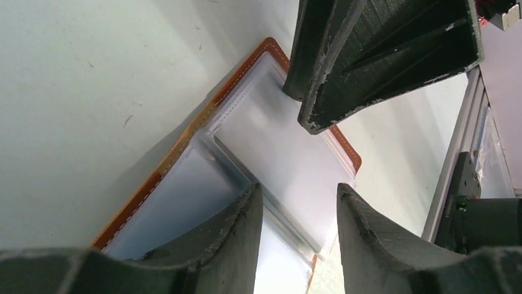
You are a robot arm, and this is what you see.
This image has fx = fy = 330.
[request] Quick one: depth of the wallet?
a: 0.038 m b: 0.076 m c: 0.150 m d: 0.019 m
[reply] c
[request] Left or right of the gripper: the wallet?
a: left b: right
[reply] a
